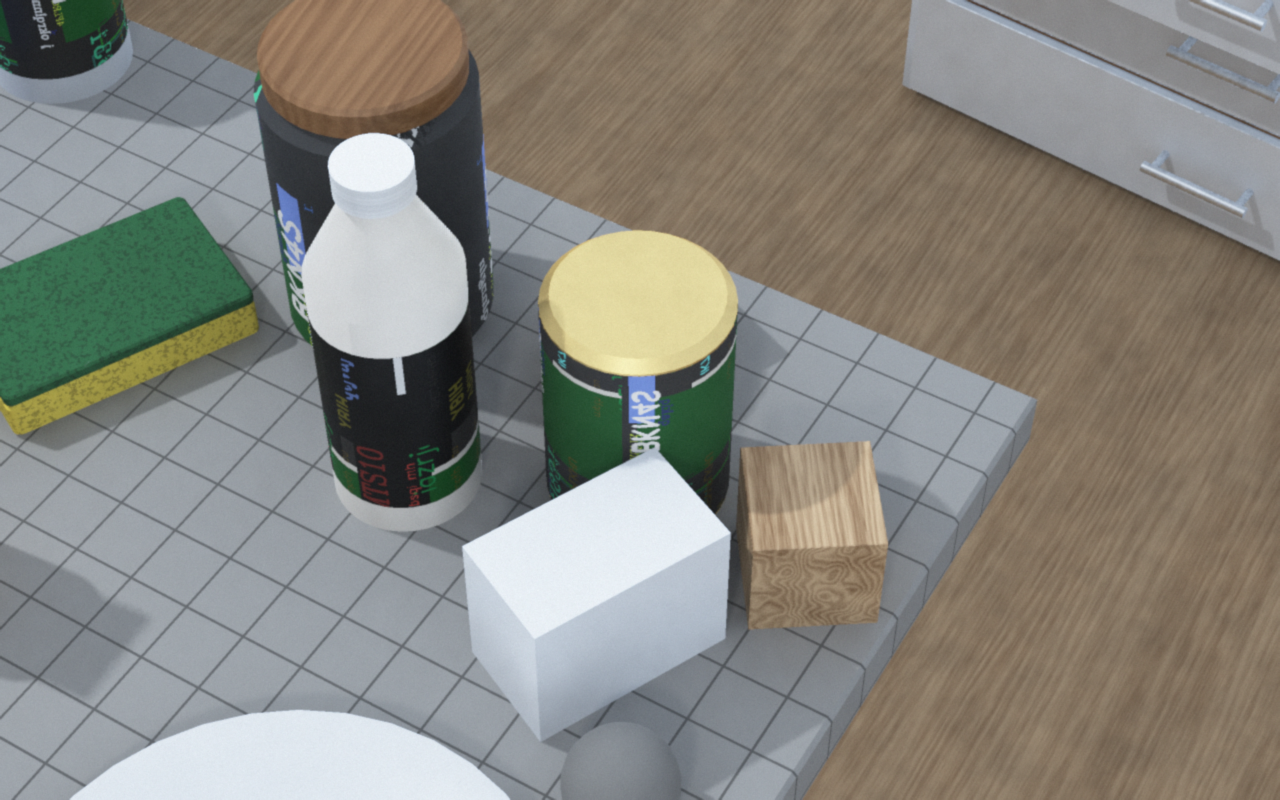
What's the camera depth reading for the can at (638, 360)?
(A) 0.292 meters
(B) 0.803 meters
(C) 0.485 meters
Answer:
B
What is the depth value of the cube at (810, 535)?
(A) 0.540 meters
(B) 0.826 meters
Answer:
B
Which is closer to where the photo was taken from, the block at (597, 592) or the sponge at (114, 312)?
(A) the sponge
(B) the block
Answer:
B
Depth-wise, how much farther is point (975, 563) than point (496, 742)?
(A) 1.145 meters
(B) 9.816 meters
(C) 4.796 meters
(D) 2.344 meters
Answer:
A
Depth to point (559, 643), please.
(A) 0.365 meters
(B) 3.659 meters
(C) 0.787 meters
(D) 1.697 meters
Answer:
C
